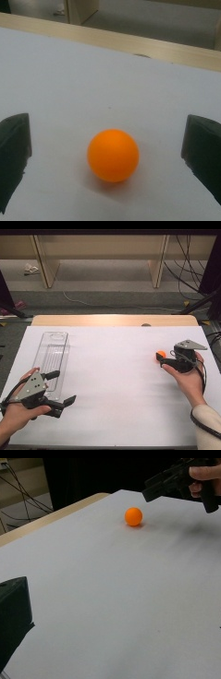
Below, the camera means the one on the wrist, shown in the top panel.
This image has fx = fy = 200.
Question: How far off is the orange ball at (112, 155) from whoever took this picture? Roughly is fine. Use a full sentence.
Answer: The camera sees the orange ball at (112, 155) at a depth of 15 centimetres.

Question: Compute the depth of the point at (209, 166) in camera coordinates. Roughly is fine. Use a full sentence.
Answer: Relative to the camera, the point at (209, 166) sits at a depth of 8 centimetres.

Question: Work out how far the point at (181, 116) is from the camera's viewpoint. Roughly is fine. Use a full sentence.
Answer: The point at (181, 116) appears at a camera distance of 22 centimetres.

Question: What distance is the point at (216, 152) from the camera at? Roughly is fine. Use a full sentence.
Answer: The point at (216, 152) lies at roughly 8 centimetres from the camera.

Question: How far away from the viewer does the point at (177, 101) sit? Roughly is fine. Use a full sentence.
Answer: The camera sees the point at (177, 101) at a depth of 24 centimetres.

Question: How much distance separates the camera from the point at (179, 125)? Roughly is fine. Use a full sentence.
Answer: Looking through the camera, the point at (179, 125) is about 21 centimetres away.

